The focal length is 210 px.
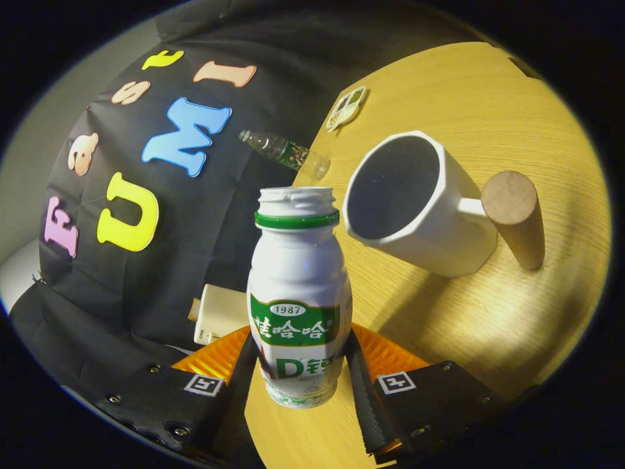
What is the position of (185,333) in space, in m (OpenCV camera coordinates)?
(-0.545, 0.484, 0.706)

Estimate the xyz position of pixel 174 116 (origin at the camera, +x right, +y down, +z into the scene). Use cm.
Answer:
(-52.8, -53.8, 57.6)

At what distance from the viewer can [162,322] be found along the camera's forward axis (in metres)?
0.664

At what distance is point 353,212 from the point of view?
129mm

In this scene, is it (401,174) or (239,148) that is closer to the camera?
(401,174)

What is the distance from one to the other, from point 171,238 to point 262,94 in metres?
0.745

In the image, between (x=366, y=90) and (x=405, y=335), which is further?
(x=366, y=90)

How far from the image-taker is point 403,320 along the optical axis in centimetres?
14.7

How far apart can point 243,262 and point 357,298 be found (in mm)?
630

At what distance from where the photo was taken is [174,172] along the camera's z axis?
2.056ft

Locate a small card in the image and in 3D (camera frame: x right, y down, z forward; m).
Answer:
(347, 107), at (0.096, -0.390, 0.467)

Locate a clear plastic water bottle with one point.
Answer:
[285,151]

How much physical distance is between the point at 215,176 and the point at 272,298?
0.731m

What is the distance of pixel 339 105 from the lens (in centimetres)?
54.1

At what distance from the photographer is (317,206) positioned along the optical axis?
8.7 cm

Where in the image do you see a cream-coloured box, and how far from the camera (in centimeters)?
[219,312], 41.2 centimeters

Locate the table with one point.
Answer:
(500, 116)

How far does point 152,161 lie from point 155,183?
0.102 metres

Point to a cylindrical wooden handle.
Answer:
(513,218)

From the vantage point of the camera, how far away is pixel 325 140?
0.575 meters

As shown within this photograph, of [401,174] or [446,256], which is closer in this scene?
[446,256]

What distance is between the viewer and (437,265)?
109 millimetres
